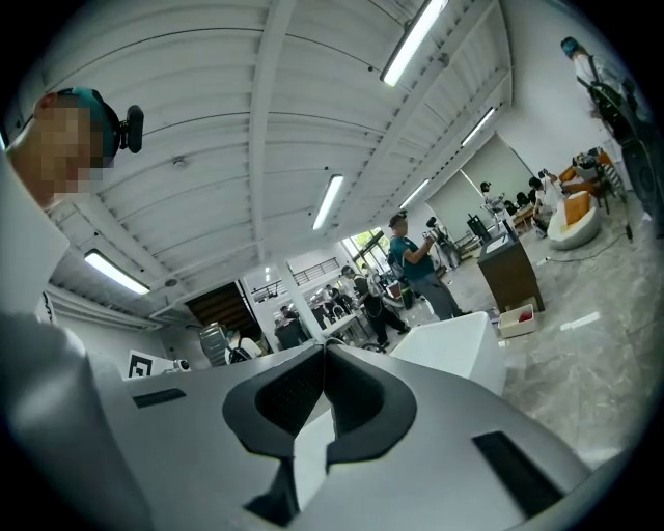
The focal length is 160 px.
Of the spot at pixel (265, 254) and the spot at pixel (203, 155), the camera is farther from the spot at pixel (265, 254).
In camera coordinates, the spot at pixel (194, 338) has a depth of 3.6 m.
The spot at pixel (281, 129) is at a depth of 1.3 m.
